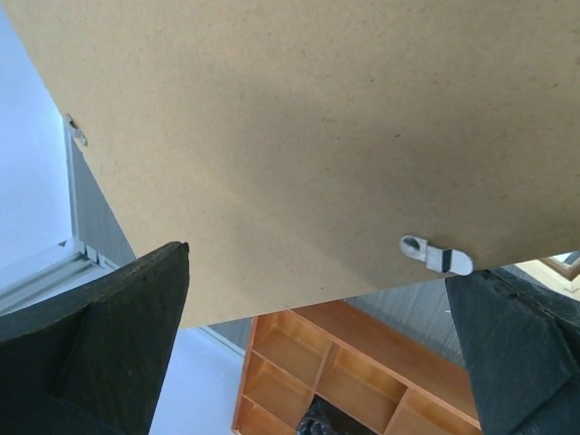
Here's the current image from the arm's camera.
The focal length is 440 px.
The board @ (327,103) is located 2.0 inches from the end effector's fingertips.
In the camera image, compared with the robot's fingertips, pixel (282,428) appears lower.
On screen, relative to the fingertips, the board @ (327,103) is higher.
